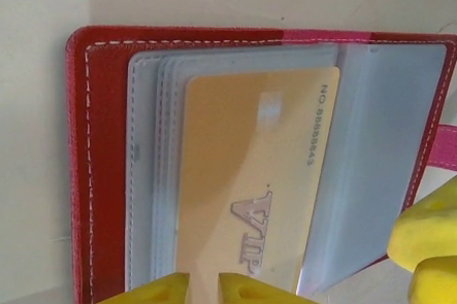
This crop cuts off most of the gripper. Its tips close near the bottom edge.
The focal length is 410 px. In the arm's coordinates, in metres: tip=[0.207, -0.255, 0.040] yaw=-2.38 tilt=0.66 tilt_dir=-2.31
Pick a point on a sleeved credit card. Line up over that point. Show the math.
Sleeved credit card: pixel (255, 164)
Where the gripper would land: (173, 265)
Error right in the picture ≈ 0.026 m
Error up in the picture ≈ 0.022 m
Picture right, in the arm's axes = (cos(yaw), sin(yaw)) = (cos(-2.38), sin(-2.38)) = (-0.724, -0.690)
Picture up, in the arm's axes = (-sin(yaw), cos(yaw)) = (0.690, -0.724)
Move = error right * picture right + error up * picture up = 0.026 * (-0.724, -0.690) + 0.022 * (0.690, -0.724) = (-0.004, -0.034) m
Goal = tip + move = (0.207, -0.255) + (-0.004, -0.034) = (0.203, -0.289) m
Distance to move = sqrt((-0.004)^2 + (-0.034)^2) = 0.034 m
Already lined up (within 0.02 m)? 0.034 >= 0.02, so no
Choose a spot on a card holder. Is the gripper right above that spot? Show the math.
Card holder: pixel (100, 155)
Where the gripper would land: (173, 265)
Error right in the picture ≈ -0.014 m
Error up in the picture ≈ 0.034 m
Picture right, in the arm's axes = (cos(yaw), sin(yaw)) = (cos(-2.38), sin(-2.38)) = (-0.724, -0.690)
Picture up, in the arm's axes = (-sin(yaw), cos(yaw)) = (0.690, -0.724)
Move = error right * picture right + error up * picture up = -0.014 * (-0.724, -0.690) + 0.034 * (0.690, -0.724) = (0.034, -0.015) m
Goal = tip + move = (0.207, -0.255) + (0.034, -0.015) = (0.241, -0.270) m
Distance to move = sqrt(0.034^2 + (-0.015)^2) = 0.037 m
Lined up (within 0.02 m)? 0.037 >= 0.02, so no
